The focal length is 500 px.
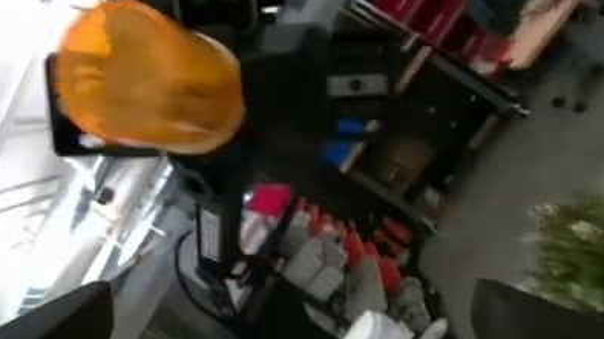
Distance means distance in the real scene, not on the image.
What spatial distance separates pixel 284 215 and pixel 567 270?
9.207ft

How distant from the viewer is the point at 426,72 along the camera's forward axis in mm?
4337

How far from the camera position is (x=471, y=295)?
300.4cm

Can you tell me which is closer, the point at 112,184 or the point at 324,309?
the point at 324,309

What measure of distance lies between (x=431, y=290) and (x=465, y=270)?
347mm

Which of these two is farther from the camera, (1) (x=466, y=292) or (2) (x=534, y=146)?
(2) (x=534, y=146)

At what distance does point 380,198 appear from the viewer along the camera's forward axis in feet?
14.704

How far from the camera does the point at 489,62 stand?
104.16 inches

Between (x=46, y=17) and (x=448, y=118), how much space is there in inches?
124.74

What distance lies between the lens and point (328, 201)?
14.641ft

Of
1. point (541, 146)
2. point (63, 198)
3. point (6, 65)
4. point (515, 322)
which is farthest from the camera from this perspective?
point (63, 198)

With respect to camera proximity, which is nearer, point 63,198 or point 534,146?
point 534,146

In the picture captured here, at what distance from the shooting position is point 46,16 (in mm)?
3030

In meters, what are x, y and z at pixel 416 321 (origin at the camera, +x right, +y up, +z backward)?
(0.650, -0.877, -2.870)

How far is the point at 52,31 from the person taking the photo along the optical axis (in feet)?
10.327

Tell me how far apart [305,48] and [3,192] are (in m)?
4.018

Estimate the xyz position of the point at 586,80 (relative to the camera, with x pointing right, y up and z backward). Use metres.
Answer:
(1.858, 0.572, -3.560)

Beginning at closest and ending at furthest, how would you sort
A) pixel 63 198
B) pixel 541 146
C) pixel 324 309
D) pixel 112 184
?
1. pixel 324 309
2. pixel 541 146
3. pixel 63 198
4. pixel 112 184

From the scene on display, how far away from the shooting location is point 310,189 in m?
4.467

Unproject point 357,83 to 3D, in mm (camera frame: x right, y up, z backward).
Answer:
(28, 44, -268)

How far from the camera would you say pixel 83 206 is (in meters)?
4.265

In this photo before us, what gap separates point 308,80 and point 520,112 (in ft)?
14.101

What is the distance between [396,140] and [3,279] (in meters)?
3.616
